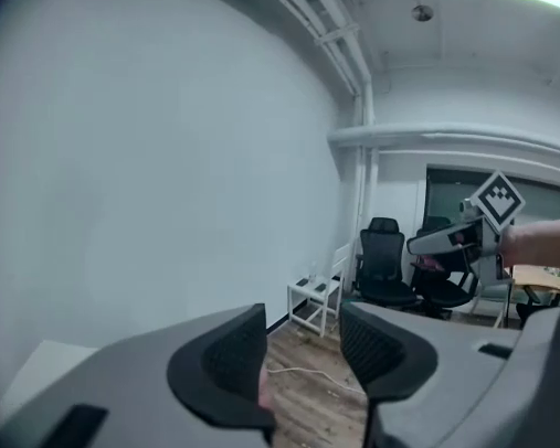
- what is distance of point (x=315, y=253) to the camera
Use feet. Return JSON.
- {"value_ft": 6.2}
- Estimate, in the real 3D scene, the distance from point (x=336, y=203) to point (x=399, y=242). Use feet. Return JSON.
- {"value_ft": 3.2}
- Please report the distance between the lens and point (x=257, y=190). Use feet. Return JSON.
- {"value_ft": 3.9}
- What's the depth of point (x=373, y=240) in this frame? Use feet. Return JSON.
- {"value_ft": 5.6}
- Please tell me the depth of point (x=328, y=309) as seen from the camera. Use feet. Return JSON.
- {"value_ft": 5.4}
- Is point (x=336, y=203) farther from the camera than point (x=399, y=242), or is it the other way around? Return JSON.
- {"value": "point (x=336, y=203)"}
- Estimate depth: point (x=267, y=222). Use feet. Return JSON.
- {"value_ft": 4.2}
